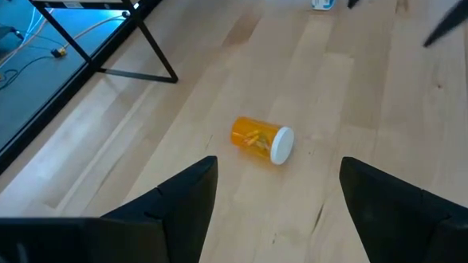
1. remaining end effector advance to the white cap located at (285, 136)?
18.0 centimeters
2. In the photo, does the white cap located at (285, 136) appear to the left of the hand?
No
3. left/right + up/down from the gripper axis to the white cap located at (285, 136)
Right by 2.5 centimeters, down by 5.6 centimeters
